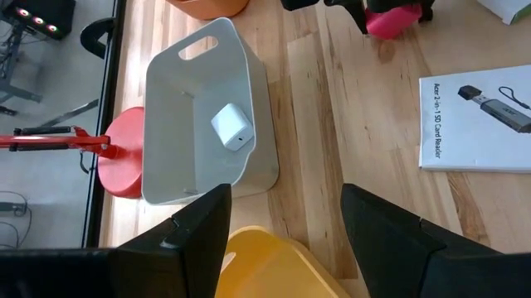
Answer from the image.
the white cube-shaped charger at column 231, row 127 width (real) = 42 millimeters
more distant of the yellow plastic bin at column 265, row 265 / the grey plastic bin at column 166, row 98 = the grey plastic bin
